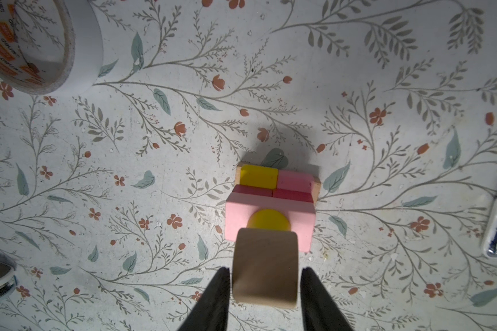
Horizontally, the pink block located at (239, 220) is offset from the gripper to the left.
In the pointing direction, the distance still to close between the jaws and the pink block located at (239, 220) is 4.1 centimetres.
The fingertips would draw level with the yellow cylinder after a forward move of 3.5 centimetres.
The fingertips would draw level with the tape roll after a forward move of 10.9 centimetres.
In the wrist camera frame, the gripper points at the tan block located at (266, 268) by going up.
Seen from the wrist camera, the yellow cylinder is offset from the fingertips by 0.3 centimetres to the right.
The gripper's vertical error to the tape roll, expressed in its own frame, is 10.0 centimetres up.
